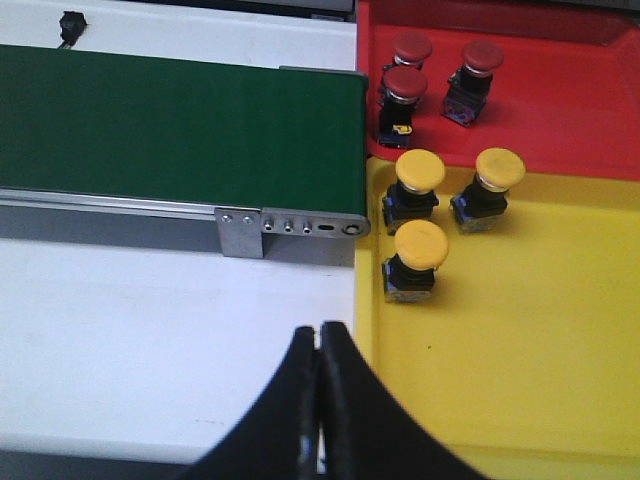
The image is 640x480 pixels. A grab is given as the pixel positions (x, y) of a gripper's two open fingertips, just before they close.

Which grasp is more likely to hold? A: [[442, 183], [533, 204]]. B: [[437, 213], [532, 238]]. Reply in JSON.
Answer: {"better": "A", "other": "misses"}

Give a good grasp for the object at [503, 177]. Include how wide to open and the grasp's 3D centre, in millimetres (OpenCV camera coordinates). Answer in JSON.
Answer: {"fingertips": [[454, 190], [522, 188]], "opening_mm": 57, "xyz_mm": [140, -32, 404]}

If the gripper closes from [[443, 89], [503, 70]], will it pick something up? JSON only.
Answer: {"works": true}

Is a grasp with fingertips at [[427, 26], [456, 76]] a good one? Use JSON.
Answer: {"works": false, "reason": "finger_hits_object"}

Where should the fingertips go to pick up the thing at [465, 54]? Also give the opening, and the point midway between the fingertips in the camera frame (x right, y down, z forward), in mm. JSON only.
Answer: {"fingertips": [[443, 70], [503, 88]], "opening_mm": 59, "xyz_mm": [149, -142, 473]}

